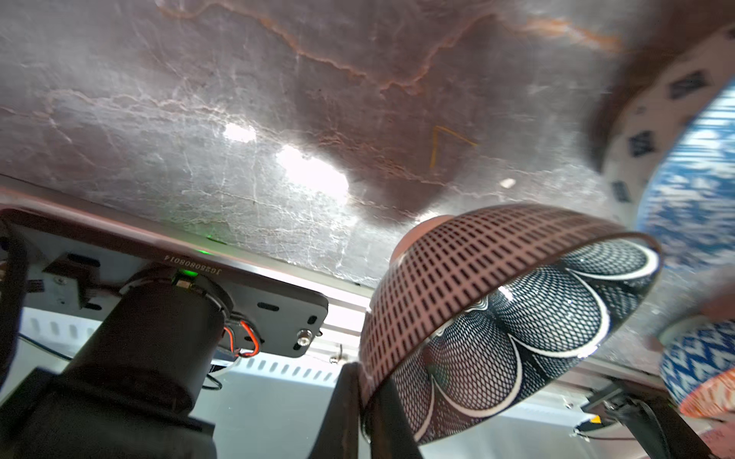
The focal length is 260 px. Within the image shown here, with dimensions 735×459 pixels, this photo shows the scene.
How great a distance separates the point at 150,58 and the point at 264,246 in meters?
0.105

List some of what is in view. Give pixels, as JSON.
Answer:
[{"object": "dark scalloped flower-pattern ceramic bowl", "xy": [497, 318]}]

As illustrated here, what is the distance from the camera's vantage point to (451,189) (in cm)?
16.3

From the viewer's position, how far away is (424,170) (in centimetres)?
15.5

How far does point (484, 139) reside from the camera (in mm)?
148

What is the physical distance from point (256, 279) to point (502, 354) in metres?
0.159

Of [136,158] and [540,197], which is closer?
[136,158]

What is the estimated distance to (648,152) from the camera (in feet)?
0.355

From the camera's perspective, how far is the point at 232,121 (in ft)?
0.427

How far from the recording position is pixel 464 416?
13.1cm

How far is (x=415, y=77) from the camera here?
0.128 metres

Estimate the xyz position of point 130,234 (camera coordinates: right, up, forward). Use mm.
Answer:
(-143, -4, 157)

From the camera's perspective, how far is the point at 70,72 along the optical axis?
11.3 centimetres

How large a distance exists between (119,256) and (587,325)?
0.824 ft

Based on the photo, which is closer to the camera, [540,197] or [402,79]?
[402,79]

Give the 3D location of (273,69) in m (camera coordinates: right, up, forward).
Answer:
(-0.042, 0.069, 0.120)

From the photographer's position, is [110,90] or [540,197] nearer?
[110,90]
